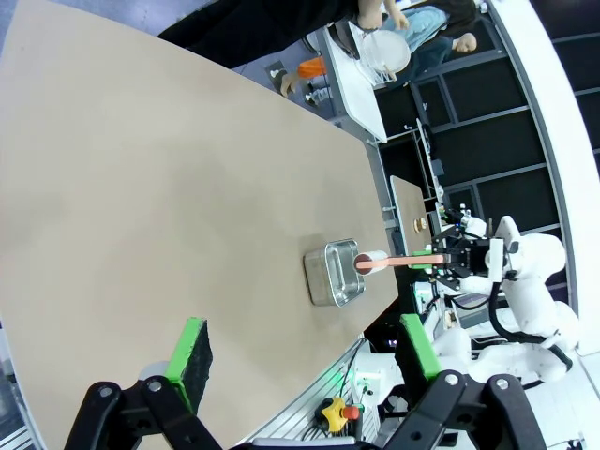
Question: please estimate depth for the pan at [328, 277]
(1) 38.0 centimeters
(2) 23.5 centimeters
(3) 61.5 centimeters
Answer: 3

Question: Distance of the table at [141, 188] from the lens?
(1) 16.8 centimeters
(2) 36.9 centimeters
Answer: 2

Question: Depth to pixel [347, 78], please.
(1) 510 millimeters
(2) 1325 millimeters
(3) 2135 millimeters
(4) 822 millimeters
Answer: 2

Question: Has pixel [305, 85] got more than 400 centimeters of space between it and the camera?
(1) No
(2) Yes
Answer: 1

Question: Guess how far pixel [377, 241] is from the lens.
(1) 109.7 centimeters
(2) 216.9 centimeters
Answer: 1

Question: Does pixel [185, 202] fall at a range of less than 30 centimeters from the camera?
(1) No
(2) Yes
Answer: 1

